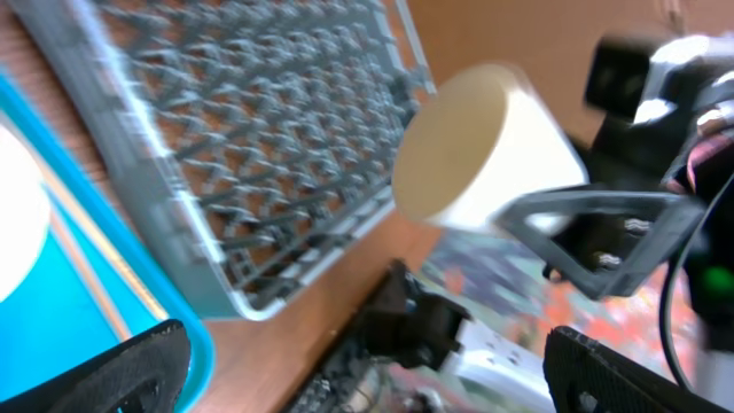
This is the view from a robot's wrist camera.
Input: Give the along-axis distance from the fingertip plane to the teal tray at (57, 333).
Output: 15.4 cm
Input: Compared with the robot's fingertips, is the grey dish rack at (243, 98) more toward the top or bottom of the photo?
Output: top
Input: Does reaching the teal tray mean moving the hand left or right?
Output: left
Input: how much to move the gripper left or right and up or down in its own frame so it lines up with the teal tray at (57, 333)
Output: left: 25.3 cm, then down: 15.2 cm
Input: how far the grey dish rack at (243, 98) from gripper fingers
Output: 42.5 cm
